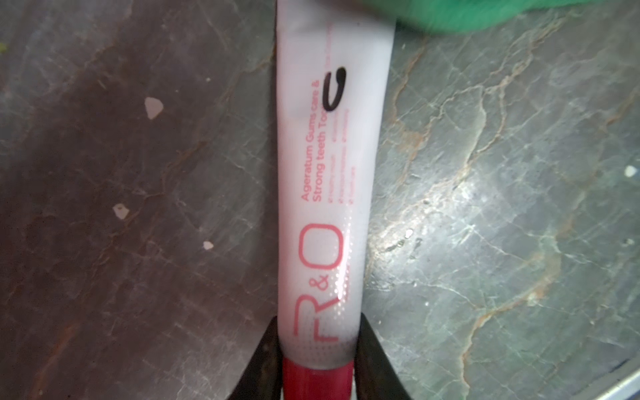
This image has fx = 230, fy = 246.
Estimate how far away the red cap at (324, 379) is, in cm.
7.9
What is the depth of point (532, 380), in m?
0.11
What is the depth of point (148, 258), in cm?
11.0
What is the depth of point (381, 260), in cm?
10.8
